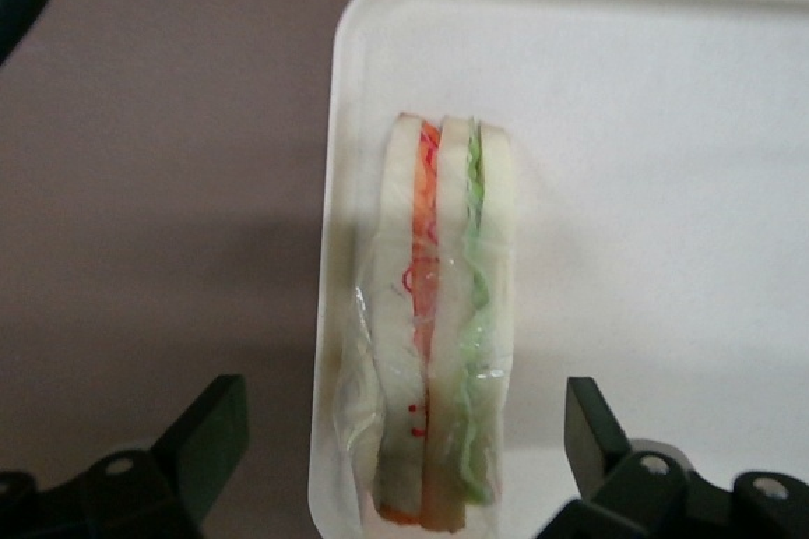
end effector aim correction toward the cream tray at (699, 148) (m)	right: 0.115 / up: 0.067
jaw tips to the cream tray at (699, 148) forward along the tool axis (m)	0.071
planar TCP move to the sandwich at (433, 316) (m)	right: 0.006 / up: 0.012
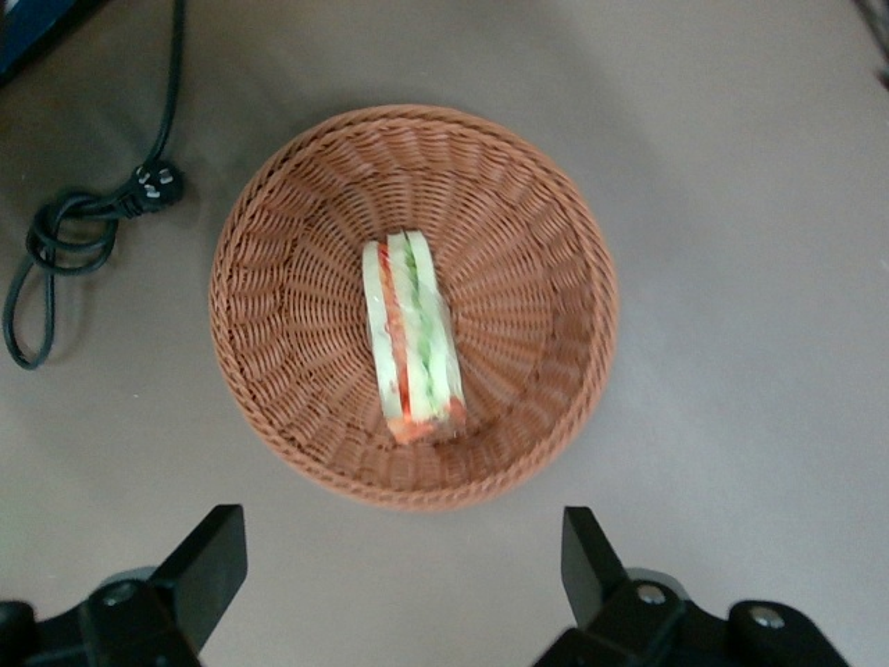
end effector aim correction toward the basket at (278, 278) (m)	left: 0.120 / up: 0.057
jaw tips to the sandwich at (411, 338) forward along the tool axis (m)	0.187
